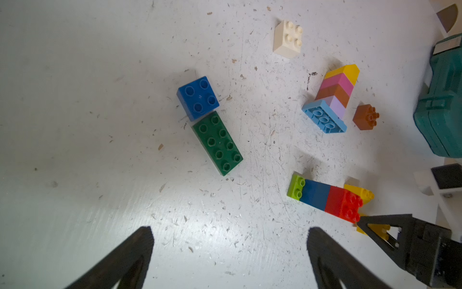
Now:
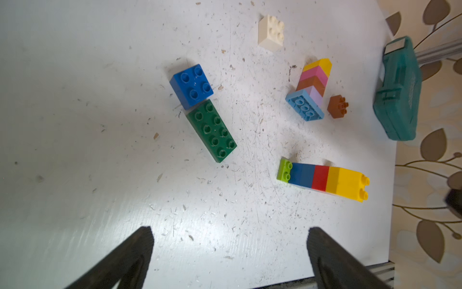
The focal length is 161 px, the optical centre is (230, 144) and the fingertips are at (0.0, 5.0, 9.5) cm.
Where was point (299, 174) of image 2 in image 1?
[313, 192]
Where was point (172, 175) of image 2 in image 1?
[174, 186]
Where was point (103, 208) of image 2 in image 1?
[107, 214]
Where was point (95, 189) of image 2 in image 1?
[101, 195]
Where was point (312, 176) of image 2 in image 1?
[327, 197]
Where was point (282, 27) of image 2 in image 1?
[300, 32]
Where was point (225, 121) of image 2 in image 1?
[231, 133]
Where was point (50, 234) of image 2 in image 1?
[59, 234]
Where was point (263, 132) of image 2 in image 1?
[274, 144]
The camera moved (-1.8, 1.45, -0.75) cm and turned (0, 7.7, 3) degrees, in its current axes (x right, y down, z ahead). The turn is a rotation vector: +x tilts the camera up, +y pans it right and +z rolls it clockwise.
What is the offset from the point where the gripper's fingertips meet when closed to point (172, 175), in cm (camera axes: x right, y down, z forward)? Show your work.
In image 1: (174, 186)
Lens distortion: small
With the camera's turn undone = (174, 186) rotated by (0, -7.7, -3) degrees = (151, 192)
Shift in x = 151 − 172 = -21 px
Pixels from centre = 151 − 230 = -79 px
Depth = (focal length × move right − pixels from centre × move ahead) / shift = (161 × (-1.8) − (-79) × (-0.75)) / (-21) = (-289.8 − 59.25) / (-21) = -349.05 / (-21) = 16.6 cm
Right of the camera ≈ -6.0 cm
Down from the camera ≈ 3.0 cm
From the fingertips = (right, down, depth) − fingertips = (-6.0, 3.0, 16.6) − (0.0, 5.0, 9.5) = (-6.0, -2.0, 7.1) cm
Would closing now pinch that exact spot? no
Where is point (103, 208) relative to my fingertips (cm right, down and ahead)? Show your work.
In image 1: (107, 214)
Lens distortion: small
With the camera's turn undone = (107, 214) rotated by (0, -7.7, -3) degrees = (73, 230)
Shift in x = 73 − 103 = -30 px
Pixels from centre = 73 − 230 = -157 px
Depth = (focal length × move right − pixels from centre × move ahead) / shift = (161 × (-1.8) − (-157) × (-0.75)) / (-30) = (-289.8 − 117.75) / (-30) = -407.55 / (-30) = 13.6 cm
Right of the camera ≈ -10.8 cm
Down from the camera ≈ 5.1 cm
From the fingertips = (right, down, depth) − fingertips = (-10.8, 5.1, 13.6) − (0.0, 5.0, 9.5) = (-10.8, 0.1, 4.1) cm
Would closing now pinch that exact spot? no
